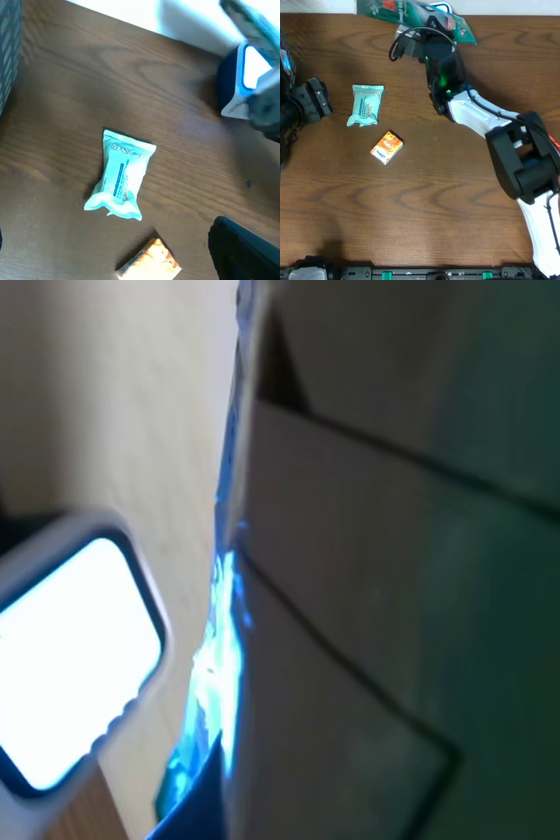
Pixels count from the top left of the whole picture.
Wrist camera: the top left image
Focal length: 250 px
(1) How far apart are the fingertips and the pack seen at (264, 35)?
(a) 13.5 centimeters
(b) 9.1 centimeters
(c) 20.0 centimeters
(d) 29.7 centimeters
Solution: d
